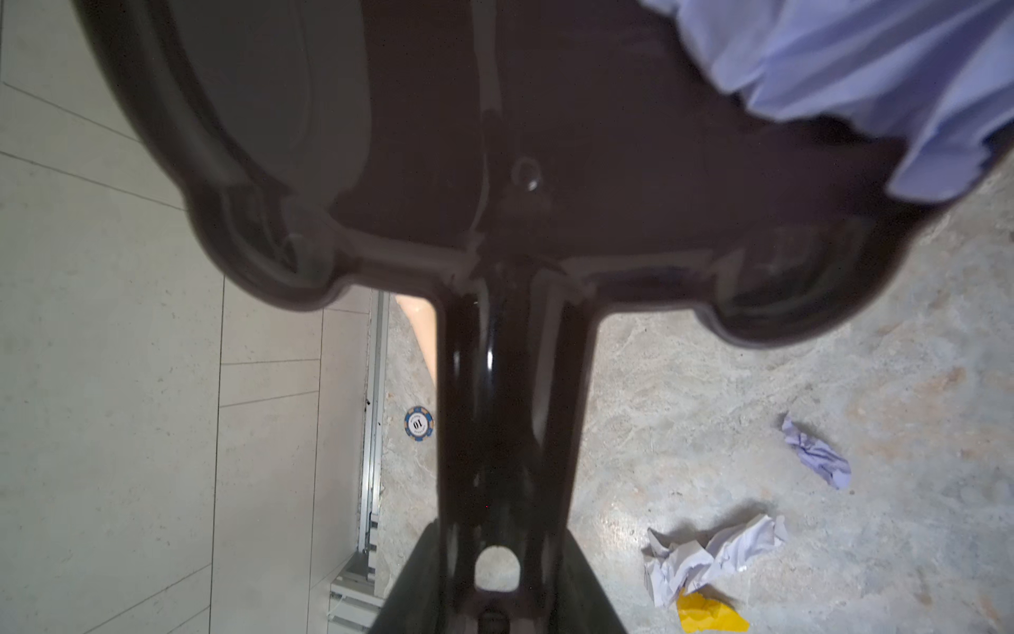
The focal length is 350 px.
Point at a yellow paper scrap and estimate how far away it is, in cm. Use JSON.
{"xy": [702, 613], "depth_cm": 34.2}
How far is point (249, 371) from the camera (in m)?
0.358
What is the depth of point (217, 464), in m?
0.333
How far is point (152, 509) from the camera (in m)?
0.285
